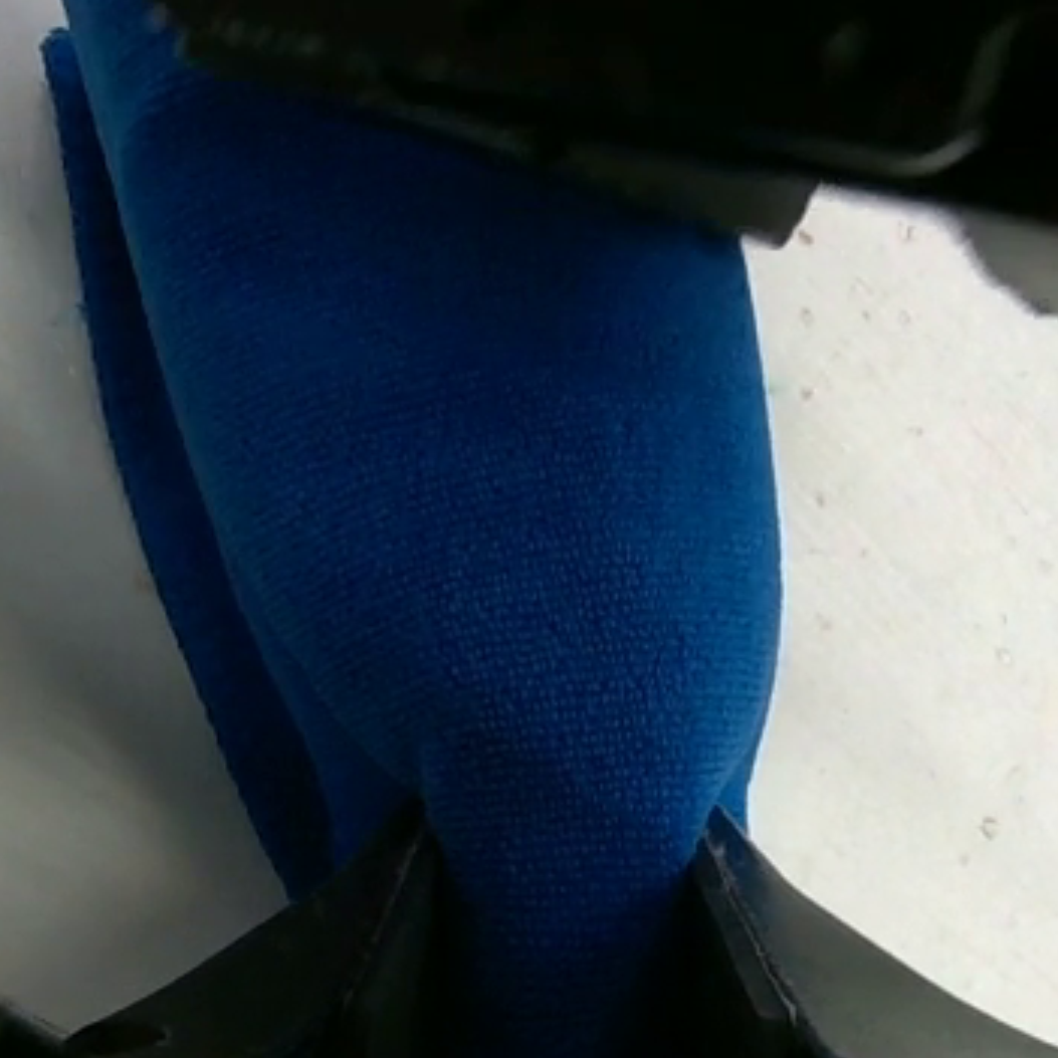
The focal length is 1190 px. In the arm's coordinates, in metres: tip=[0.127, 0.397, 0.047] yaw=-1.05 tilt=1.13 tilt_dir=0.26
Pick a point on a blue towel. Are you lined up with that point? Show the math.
Blue towel: pixel (435, 402)
Going straight down, the gripper lands at: (564, 821)
Gap right in the image ≈ -0.028 m
Gap up in the image ≈ 0.040 m
Image right, in the arm's axes = (cos(yaw), sin(yaw)) = (cos(-1.05), sin(-1.05)) = (0.498, -0.867)
Image up, in the arm's axes = (-sin(yaw), cos(yaw)) = (0.867, 0.498)
Move = gap right × image right + gap up × image up = -0.028 × (0.498, -0.867) + 0.040 × (0.867, 0.498) = (0.021, 0.044) m
Goal = tip + move = (0.127, 0.397) + (0.021, 0.044) = (0.148, 0.441) m
Distance to move = √(0.021² + 0.044²) = 0.049 m
Lined up (within 0.02 m)? 0.049 ≥ 0.02, so no
